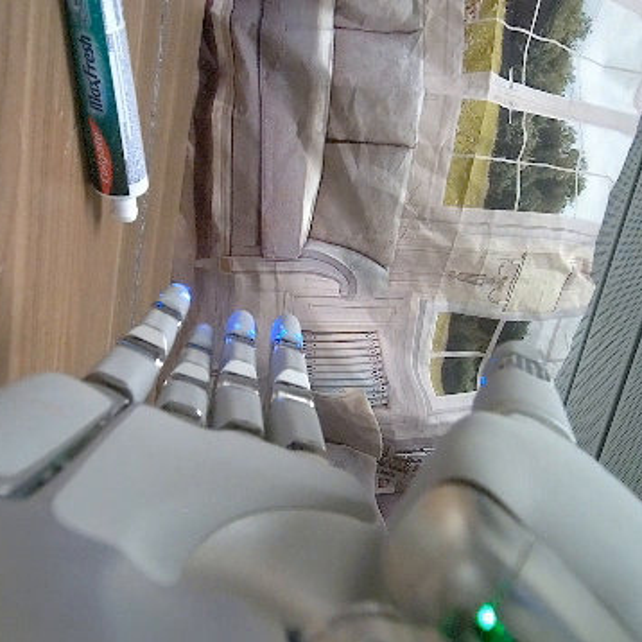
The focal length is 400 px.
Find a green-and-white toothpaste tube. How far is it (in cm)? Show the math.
Pixel: (97, 27)
Edges: (83, 113), (134, 105)
Span in the image = √((134 - 83)² + (113 - 105)²) = 52 px
Actual span ≈ 3.0 cm
Depth = focal length · actual span / span in the image = 400 · 3.0 / 52 = 23.1 cm
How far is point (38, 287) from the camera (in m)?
0.231
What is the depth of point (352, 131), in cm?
65.7
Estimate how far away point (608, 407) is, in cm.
143.5
